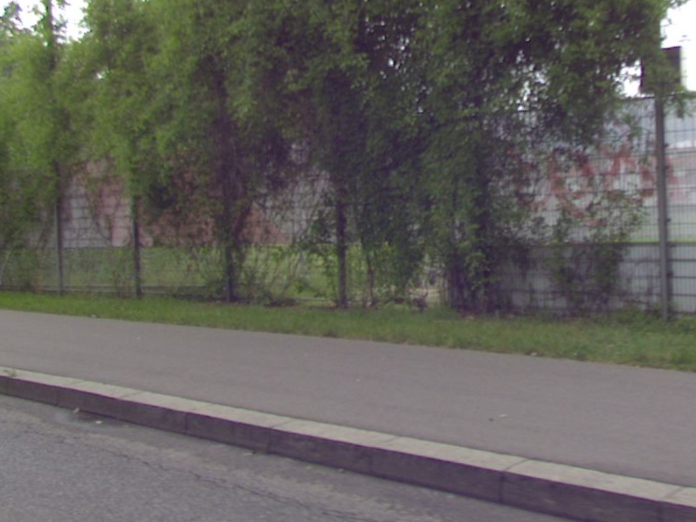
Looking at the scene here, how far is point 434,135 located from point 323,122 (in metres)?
1.71

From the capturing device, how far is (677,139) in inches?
406

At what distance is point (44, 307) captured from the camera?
57.2 ft

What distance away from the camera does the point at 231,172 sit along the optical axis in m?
14.9

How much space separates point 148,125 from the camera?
1555 cm

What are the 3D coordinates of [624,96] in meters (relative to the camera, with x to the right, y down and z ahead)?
(3.12, -1.81, 10.09)

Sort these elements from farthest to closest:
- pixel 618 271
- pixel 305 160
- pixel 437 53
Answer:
pixel 305 160 > pixel 437 53 > pixel 618 271

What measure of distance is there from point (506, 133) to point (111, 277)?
11708 mm

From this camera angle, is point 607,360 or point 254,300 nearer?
point 607,360

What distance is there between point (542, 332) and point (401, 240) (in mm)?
2834

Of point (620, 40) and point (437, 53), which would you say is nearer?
point (620, 40)

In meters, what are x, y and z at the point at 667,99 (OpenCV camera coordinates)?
(3.57, -1.76, 9.97)

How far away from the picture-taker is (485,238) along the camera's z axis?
11.3 metres

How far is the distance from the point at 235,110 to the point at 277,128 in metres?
0.77

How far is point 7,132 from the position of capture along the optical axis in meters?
19.6

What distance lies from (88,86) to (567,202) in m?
10.1

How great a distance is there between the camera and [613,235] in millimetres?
10913

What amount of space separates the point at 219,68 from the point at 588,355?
8.48 m

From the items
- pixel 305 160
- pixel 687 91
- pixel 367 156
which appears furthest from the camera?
pixel 305 160

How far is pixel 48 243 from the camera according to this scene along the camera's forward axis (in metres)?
19.1

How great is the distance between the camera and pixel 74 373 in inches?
374

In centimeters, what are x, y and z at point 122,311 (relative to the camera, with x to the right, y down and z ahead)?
(-379, 82, 1571)

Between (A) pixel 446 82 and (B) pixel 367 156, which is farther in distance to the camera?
(B) pixel 367 156
